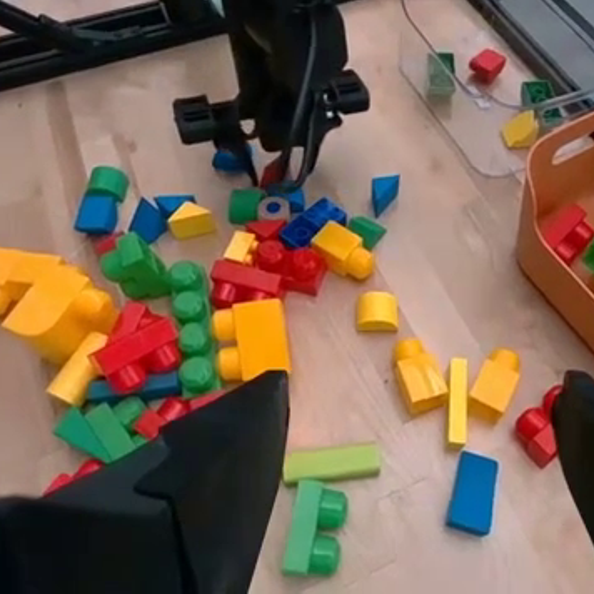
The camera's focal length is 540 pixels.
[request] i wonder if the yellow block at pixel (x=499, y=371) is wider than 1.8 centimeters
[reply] Yes.
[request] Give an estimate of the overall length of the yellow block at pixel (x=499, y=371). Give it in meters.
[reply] 0.062 meters.
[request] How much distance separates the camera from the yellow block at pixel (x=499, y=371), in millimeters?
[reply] 447 millimeters.
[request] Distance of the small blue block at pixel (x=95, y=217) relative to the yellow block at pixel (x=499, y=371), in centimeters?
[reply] 40.7 centimeters.
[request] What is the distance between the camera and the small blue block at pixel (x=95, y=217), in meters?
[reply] 0.523 meters.
